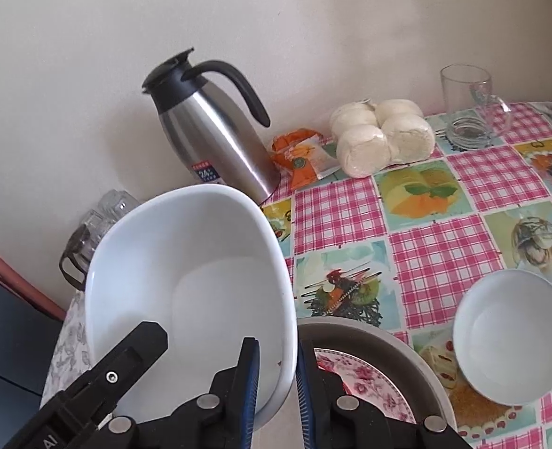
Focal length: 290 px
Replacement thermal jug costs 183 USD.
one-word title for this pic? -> Tableware
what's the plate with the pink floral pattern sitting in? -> in a round gray metal pan
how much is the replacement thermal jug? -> The replacement thermal jug costs 183 USD.
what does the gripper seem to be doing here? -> moving a white bowl
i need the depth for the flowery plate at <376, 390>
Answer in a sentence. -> The depth is 18.5 cm.
